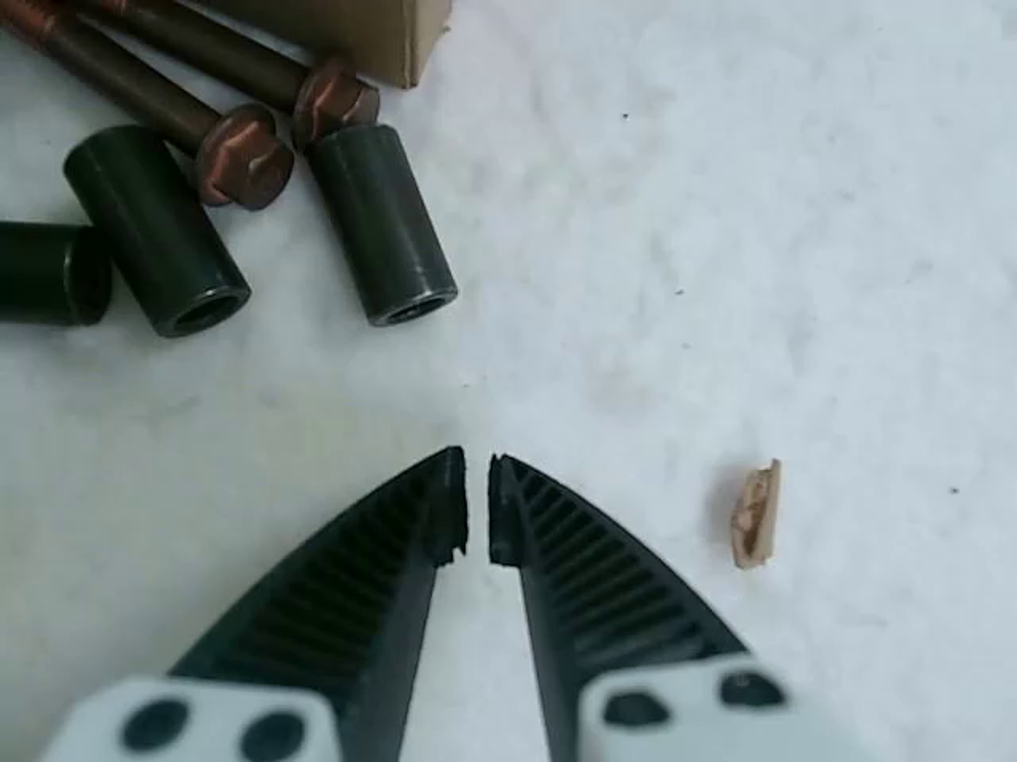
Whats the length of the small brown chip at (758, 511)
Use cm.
2.0 cm.
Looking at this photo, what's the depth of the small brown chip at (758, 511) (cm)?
13.9 cm.
